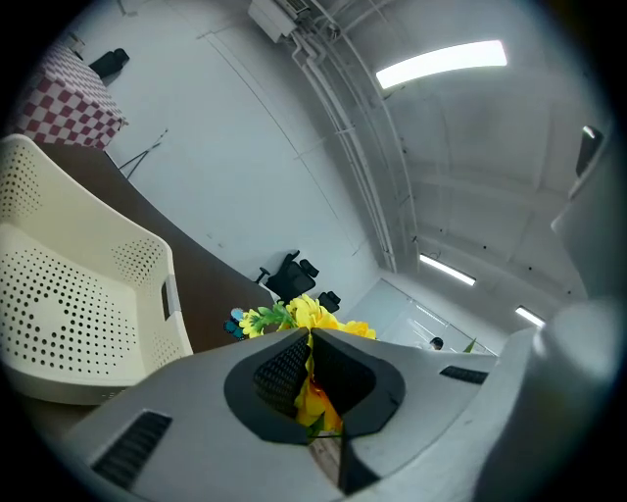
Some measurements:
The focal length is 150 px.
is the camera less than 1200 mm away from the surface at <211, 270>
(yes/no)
Yes

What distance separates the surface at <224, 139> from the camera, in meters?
1.443 m

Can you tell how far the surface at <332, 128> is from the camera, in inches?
79.5 in

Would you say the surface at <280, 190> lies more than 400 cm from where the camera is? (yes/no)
No

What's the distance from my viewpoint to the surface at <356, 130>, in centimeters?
204.2 cm

